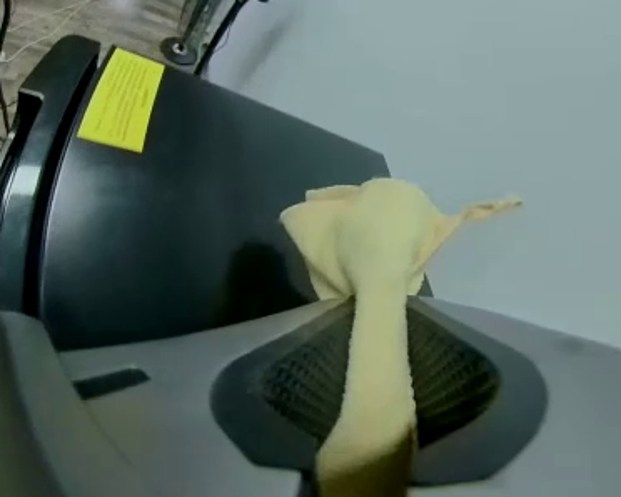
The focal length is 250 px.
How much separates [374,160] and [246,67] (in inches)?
48.16

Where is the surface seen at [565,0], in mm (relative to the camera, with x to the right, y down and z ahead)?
(542, -529, 184)

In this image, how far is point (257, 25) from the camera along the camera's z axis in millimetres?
1065

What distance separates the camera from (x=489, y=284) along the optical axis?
1.571ft

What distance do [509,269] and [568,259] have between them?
128 millimetres

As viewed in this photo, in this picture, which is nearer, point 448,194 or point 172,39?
point 448,194

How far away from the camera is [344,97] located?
70.2 cm

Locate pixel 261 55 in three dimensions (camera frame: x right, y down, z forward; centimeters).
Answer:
(-30.1, -91.6, 103.5)

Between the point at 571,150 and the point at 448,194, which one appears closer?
the point at 571,150

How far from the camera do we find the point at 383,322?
0.111 m

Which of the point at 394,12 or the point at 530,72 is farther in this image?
the point at 394,12

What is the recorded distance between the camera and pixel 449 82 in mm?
454

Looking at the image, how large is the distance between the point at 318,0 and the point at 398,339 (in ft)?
3.997

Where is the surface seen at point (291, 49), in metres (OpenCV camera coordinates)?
(-0.131, -0.822, 0.871)

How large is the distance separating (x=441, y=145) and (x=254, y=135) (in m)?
0.483

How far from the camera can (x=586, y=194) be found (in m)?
0.298

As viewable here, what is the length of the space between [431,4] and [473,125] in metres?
0.408

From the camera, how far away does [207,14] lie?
0.807m

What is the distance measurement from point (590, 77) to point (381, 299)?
24.92 inches

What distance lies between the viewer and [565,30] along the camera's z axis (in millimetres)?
218

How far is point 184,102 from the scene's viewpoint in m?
0.183

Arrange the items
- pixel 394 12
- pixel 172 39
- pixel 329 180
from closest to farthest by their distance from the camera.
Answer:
pixel 329 180 → pixel 394 12 → pixel 172 39

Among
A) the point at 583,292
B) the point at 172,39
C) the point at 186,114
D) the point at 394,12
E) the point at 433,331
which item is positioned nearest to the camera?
the point at 433,331
